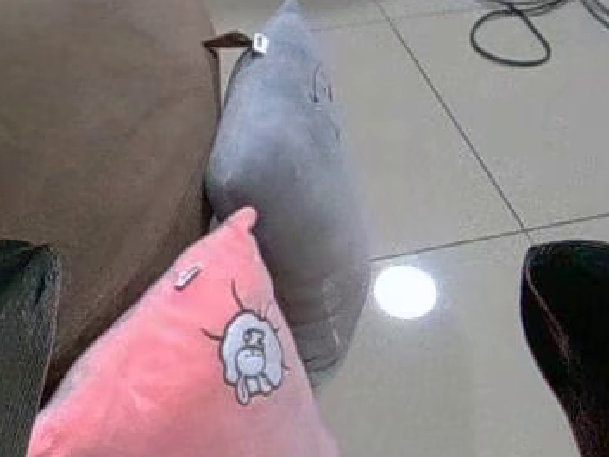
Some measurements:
(1) Find the depth of the point at (249, 150). I need it in inches.
Solution: 24.6 inches
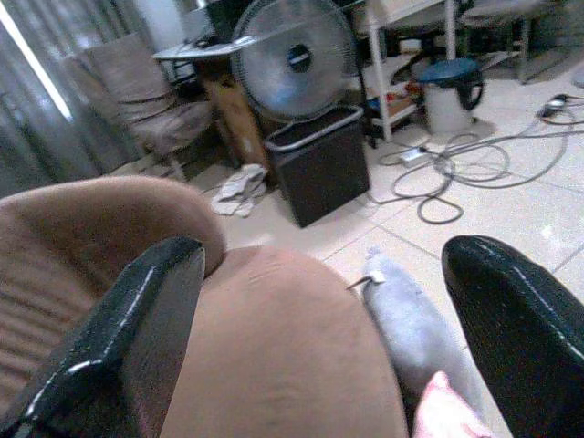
(2) Find the depth of the grey pillow located at (411, 319). I need it in inches.
Solution: 24.5 inches
